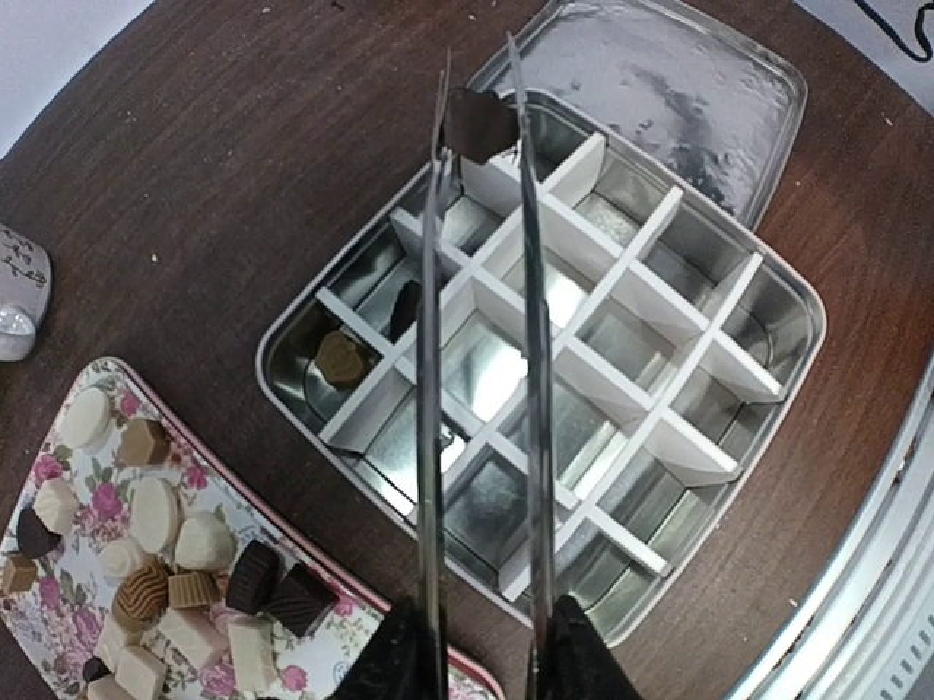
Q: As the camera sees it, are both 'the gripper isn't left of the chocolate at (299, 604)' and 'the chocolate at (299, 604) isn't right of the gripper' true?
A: Yes.
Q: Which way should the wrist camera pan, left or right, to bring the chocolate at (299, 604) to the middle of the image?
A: Left.
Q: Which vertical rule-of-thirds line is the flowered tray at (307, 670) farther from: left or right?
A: Right.
